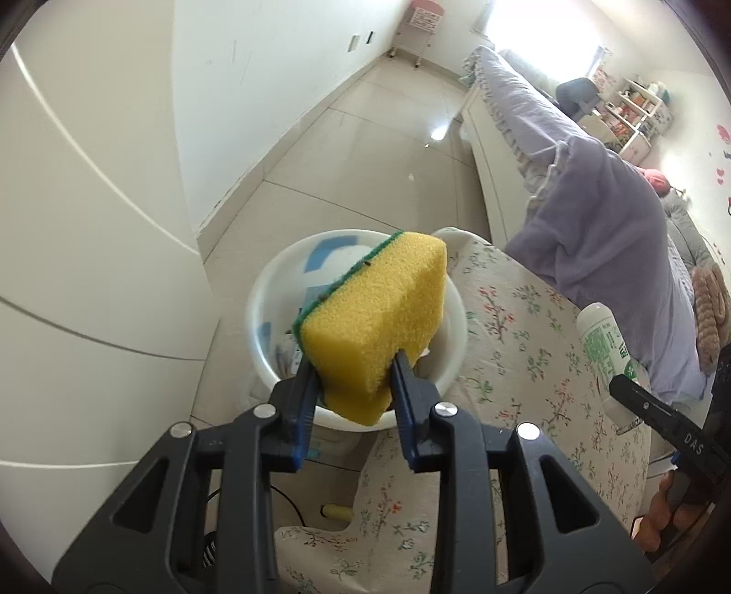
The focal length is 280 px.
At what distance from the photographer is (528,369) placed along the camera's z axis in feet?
0.78

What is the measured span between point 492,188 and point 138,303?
0.97 m

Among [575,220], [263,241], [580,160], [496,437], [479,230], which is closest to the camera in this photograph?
[496,437]

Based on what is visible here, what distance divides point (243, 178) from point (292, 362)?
472 mm

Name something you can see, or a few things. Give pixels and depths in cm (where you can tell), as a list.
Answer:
- white bin (273, 292): 25.1 cm
- purple blanket (602, 219)
- bottle (602, 338)

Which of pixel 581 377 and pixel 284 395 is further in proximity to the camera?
pixel 581 377

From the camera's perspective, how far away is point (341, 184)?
77.0cm

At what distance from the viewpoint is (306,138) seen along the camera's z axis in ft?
2.78

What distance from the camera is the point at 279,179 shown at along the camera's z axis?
2.342 ft

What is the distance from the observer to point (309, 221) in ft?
2.19

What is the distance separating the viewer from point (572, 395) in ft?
0.79

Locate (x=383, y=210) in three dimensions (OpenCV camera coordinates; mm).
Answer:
(82, -216, 766)

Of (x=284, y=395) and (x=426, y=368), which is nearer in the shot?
(x=284, y=395)

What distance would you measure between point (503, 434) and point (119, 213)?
0.23m

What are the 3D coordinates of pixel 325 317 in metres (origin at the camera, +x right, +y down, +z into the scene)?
(-0.009, 0.010, 0.094)

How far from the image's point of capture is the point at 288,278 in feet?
0.88

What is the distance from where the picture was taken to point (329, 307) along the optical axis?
97 mm

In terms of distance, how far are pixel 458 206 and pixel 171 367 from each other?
0.93 m
